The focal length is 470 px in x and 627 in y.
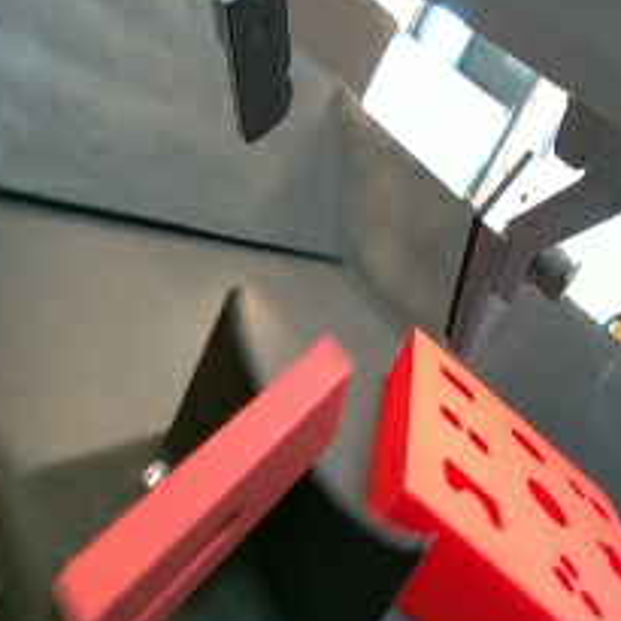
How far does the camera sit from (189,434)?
23.4 cm

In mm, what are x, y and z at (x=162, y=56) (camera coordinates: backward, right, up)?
(-417, -130, 168)

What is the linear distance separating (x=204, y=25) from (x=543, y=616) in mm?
460

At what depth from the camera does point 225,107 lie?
48.1cm

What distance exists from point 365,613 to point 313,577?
0.079ft

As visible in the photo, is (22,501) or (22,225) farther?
(22,225)

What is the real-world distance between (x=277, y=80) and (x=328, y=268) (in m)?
0.444

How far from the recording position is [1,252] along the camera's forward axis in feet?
0.886

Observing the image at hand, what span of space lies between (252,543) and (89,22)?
318 millimetres

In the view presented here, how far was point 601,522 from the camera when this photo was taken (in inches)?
15.14

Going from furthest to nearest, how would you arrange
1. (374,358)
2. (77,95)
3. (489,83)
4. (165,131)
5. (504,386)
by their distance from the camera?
(489,83)
(504,386)
(374,358)
(165,131)
(77,95)

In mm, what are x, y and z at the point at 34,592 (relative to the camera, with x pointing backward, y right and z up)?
(-128, -73, -56)

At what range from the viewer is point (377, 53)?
1.525m

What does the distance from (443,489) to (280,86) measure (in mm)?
189

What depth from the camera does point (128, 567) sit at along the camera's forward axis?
0.133 meters

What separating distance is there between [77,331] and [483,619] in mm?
249

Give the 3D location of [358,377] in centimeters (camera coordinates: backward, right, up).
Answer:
(-43.5, 4.5, -4.6)

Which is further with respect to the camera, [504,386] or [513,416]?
[504,386]

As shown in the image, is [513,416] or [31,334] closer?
[31,334]

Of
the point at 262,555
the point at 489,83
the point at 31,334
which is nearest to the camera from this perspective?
the point at 262,555

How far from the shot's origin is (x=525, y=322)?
55.2 cm

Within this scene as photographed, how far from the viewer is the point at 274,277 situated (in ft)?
1.565

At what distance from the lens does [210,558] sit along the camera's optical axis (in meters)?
0.166
